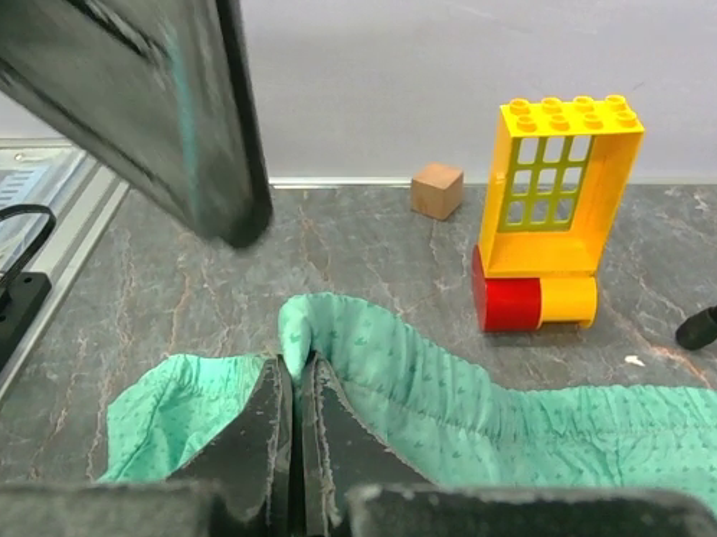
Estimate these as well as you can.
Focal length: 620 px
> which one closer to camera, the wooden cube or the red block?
I'd say the red block.
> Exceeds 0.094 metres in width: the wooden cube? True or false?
false
